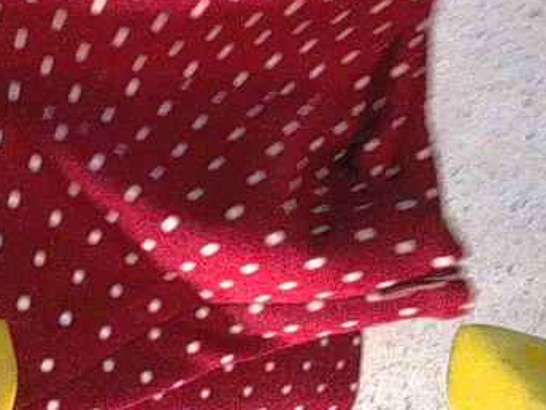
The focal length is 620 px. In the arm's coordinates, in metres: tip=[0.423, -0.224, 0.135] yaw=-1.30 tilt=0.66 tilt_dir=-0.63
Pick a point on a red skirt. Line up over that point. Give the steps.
Red skirt: pixel (110, 67)
Where the gripper would land: (65, 232)
Offset right in the picture ≈ 0.017 m
Offset up in the picture ≈ 0.045 m
Picture right, in the arm's axes = (cos(yaw), sin(yaw)) = (cos(-1.30), sin(-1.30)) = (0.267, -0.964)
Picture up, in the arm's axes = (-sin(yaw), cos(yaw)) = (0.964, 0.267)
Move = offset right × picture right + offset up × picture up = 0.017 × (0.267, -0.964) + 0.045 × (0.964, 0.267) = (0.048, -0.004) m
Goal = tip + move = (0.423, -0.224) + (0.048, -0.004) = (0.471, -0.228) m
Length of the move = √(0.048² + (-0.004)²) = 0.048 m
Lined up before moving (within 0.02 m)? 0.048 ≥ 0.02, so no
